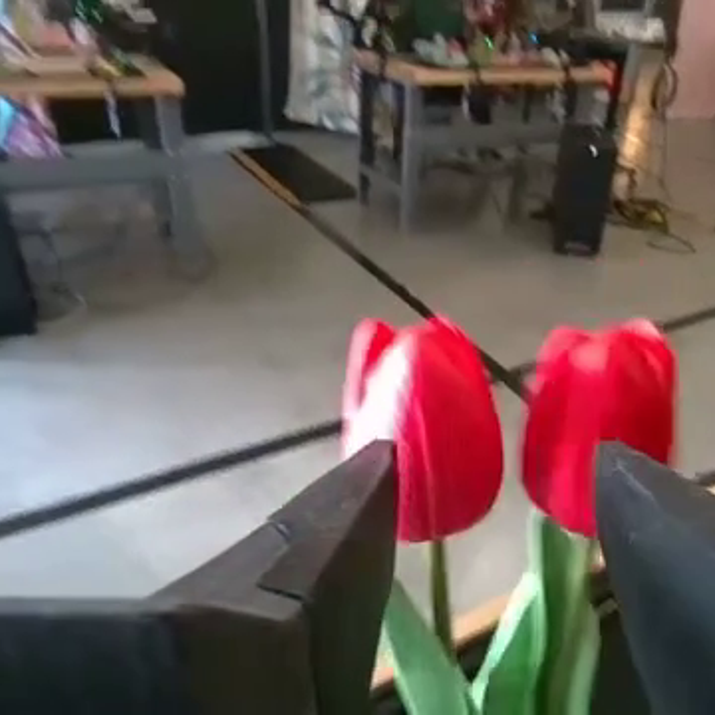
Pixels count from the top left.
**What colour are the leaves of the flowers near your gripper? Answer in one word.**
Green

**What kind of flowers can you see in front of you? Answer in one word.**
Tulips

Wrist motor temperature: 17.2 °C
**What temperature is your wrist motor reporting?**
17.2 °C

**Would you say the red tulips at (x=441, y=429) is less than 6cm from the gripper's fingertips?**
Yes

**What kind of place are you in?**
An indoor room with worktables

